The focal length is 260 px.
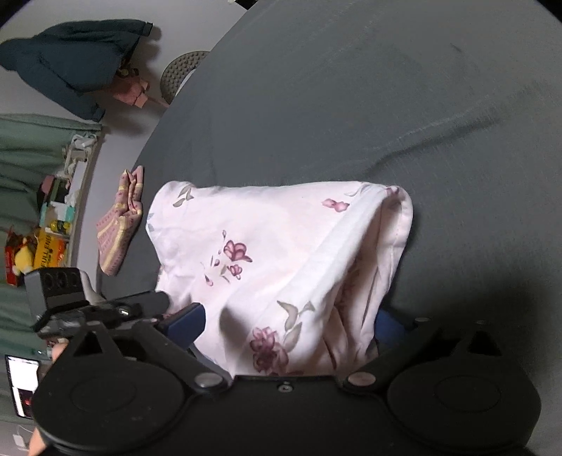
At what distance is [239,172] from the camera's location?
23.8cm

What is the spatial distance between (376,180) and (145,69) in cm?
178.9

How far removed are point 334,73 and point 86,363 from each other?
232 millimetres

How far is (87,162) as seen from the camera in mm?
1037

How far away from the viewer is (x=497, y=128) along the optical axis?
0.093 m

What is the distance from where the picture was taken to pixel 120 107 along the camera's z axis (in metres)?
1.288

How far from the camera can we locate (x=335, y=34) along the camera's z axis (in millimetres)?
180

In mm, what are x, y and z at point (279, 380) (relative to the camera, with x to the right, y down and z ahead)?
(-2, 36, 60)

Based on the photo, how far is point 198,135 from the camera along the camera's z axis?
323mm

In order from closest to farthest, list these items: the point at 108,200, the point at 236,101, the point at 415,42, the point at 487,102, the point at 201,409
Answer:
the point at 201,409 < the point at 487,102 < the point at 415,42 < the point at 236,101 < the point at 108,200

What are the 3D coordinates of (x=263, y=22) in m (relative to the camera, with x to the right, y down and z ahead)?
(-0.035, -0.320, 0.277)

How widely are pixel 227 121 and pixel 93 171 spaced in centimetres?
125.5

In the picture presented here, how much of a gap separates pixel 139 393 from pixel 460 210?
0.144 meters

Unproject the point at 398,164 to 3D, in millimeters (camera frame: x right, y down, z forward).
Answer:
(63, -44, 134)

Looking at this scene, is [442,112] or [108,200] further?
[108,200]

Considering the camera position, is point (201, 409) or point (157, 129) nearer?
point (201, 409)

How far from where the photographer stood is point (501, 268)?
0.089 m

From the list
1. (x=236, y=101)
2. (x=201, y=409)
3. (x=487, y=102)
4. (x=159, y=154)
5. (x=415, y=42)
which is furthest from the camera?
(x=159, y=154)

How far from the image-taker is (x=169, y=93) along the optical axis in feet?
4.525

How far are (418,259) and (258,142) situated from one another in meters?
0.174

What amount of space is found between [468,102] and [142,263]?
489 mm

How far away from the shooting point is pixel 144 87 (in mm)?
1122

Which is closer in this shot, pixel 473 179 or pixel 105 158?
pixel 473 179
